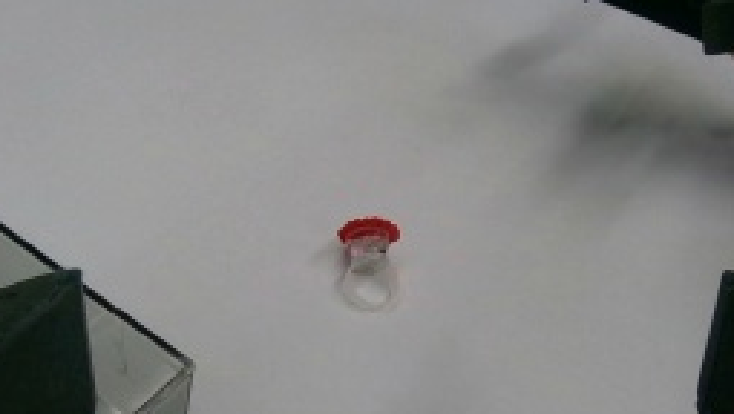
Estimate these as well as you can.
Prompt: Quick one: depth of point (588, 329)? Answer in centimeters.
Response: 25.2 cm.

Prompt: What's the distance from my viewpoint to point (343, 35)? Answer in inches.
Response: 15.5 in.

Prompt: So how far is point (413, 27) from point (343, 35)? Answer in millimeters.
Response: 57 mm.

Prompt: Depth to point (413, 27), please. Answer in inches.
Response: 16.8 in.

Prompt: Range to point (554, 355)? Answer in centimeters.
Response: 23.6 cm.

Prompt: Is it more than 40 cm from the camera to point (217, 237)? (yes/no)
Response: No.

